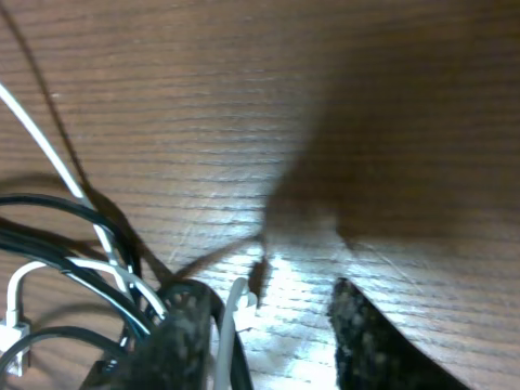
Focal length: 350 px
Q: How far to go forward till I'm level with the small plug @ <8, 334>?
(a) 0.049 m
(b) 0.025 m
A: a
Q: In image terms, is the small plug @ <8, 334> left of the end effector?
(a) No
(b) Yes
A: b
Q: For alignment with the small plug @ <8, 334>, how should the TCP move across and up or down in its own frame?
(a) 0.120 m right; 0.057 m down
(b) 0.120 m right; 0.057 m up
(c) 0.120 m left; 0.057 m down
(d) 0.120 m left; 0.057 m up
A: c
